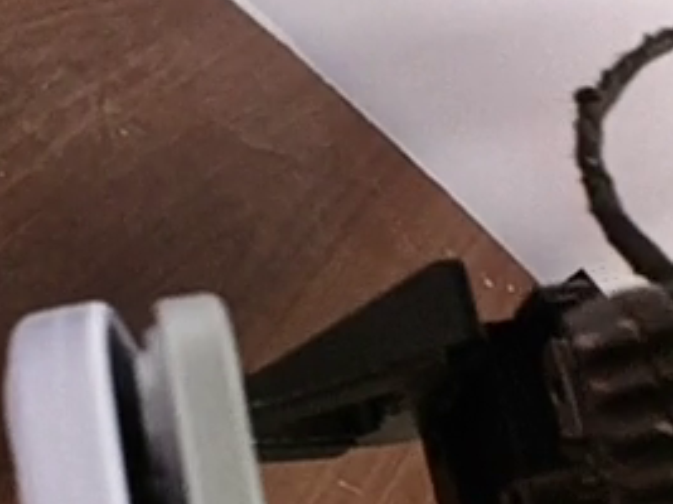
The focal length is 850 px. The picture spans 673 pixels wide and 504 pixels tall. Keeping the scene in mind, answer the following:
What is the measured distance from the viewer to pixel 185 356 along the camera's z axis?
89mm

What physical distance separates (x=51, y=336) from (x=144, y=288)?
0.410 metres

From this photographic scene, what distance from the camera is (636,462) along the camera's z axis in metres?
0.081

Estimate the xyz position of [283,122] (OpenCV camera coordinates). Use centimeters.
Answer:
(-4.2, -10.6, 68.5)

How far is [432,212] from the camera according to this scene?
73.8cm

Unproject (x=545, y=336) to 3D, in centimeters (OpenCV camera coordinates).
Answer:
(4.2, 1.6, 16.8)

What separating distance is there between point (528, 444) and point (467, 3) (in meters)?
0.652

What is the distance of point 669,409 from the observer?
8.1cm

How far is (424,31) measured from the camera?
0.774 meters

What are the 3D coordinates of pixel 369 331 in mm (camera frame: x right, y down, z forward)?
(6, 15, 165)

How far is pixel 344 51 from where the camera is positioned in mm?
813

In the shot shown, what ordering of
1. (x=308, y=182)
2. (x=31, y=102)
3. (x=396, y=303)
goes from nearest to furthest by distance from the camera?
(x=396, y=303) < (x=31, y=102) < (x=308, y=182)

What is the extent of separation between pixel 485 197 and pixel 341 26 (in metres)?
0.214

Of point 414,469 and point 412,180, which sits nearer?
point 414,469

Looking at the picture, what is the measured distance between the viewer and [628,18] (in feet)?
2.290

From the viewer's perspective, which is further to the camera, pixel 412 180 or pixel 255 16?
pixel 255 16

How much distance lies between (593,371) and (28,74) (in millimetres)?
531

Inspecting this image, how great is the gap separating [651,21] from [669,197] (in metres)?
0.165

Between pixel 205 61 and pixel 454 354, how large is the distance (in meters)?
0.556

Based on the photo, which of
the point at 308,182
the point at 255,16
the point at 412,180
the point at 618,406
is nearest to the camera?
the point at 618,406

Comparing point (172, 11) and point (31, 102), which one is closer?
point (31, 102)

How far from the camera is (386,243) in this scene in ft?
2.187

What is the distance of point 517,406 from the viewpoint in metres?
0.161
